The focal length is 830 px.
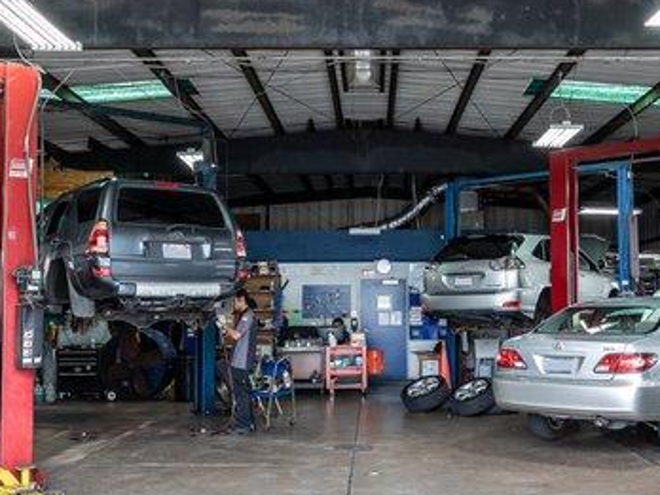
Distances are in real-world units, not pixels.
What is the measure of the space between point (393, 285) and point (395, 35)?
797 centimetres

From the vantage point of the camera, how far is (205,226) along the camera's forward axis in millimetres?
7668

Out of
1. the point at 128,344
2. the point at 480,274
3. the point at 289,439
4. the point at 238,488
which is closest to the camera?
the point at 238,488

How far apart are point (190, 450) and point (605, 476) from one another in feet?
13.1

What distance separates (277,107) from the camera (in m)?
12.4

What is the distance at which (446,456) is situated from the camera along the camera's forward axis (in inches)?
298

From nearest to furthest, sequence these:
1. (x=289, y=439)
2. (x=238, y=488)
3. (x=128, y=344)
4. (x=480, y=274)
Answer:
(x=238, y=488), (x=289, y=439), (x=480, y=274), (x=128, y=344)

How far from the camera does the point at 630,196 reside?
1045cm

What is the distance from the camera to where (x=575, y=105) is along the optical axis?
11.8m

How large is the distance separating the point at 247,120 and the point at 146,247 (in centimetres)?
616

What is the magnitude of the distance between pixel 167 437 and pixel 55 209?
2.71 metres

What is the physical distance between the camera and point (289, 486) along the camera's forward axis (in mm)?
6375

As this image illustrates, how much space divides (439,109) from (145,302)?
21.9 ft

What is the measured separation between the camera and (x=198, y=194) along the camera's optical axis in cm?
794

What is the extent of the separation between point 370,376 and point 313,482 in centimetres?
802

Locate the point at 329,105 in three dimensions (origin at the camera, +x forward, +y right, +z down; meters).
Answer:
(12.52, 0.00, -2.13)

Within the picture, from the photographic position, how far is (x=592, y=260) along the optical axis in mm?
11898

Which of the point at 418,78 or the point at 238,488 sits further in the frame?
the point at 418,78

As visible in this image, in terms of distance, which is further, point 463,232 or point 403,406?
point 463,232

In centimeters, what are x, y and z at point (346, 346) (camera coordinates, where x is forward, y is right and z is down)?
(1354, 27, 162)

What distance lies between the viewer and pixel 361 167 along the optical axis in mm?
13873

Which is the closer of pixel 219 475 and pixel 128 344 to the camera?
pixel 219 475

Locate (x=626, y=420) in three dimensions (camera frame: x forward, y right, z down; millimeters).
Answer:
(6774, 2510, 1459)
